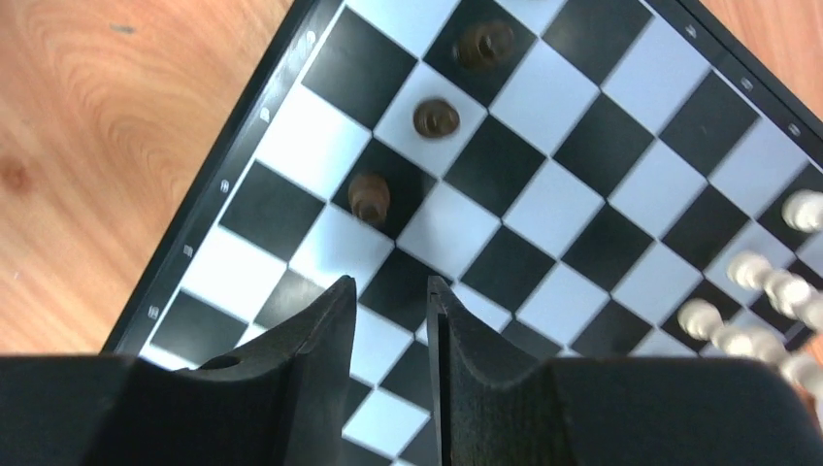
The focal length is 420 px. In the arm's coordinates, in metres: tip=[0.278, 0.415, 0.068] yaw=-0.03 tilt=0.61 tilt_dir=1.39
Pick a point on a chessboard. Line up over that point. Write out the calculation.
Chessboard: pixel (555, 160)
Where the gripper would land: (387, 262)
Gap right in the picture ≈ 0.068 m
Gap up in the picture ≈ 0.042 m
Picture right, in the arm's axes = (cos(yaw), sin(yaw)) = (cos(-0.03), sin(-0.03)) = (1.000, -0.030)
Picture up, in the arm's axes = (-sin(yaw), cos(yaw)) = (0.030, 1.000)
Move = gap right * picture right + gap up * picture up = 0.068 * (1.000, -0.030) + 0.042 * (0.030, 1.000) = (0.069, 0.040) m
Goal = tip + move = (0.278, 0.415) + (0.069, 0.040) = (0.347, 0.455) m
Distance to move = sqrt(0.069^2 + 0.040^2) = 0.080 m
Already lined up (within 0.02 m)? 0.080 >= 0.02, so no
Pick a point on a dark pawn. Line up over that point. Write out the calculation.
Dark pawn: pixel (367, 188)
Where the gripper would land: (387, 262)
Gap right in the picture ≈ -0.007 m
Gap up in the picture ≈ 0.034 m
Picture right, in the arm's axes = (cos(yaw), sin(yaw)) = (cos(-0.03), sin(-0.03)) = (1.000, -0.030)
Picture up, in the arm's axes = (-sin(yaw), cos(yaw)) = (0.030, 1.000)
Move = gap right * picture right + gap up * picture up = -0.007 * (1.000, -0.030) + 0.034 * (0.030, 1.000) = (-0.006, 0.034) m
Goal = tip + move = (0.278, 0.415) + (-0.006, 0.034) = (0.272, 0.449) m
Distance to move = sqrt((-0.006)^2 + 0.034^2) = 0.035 m
Already lined up (within 0.02 m)? 0.035 >= 0.02, so no
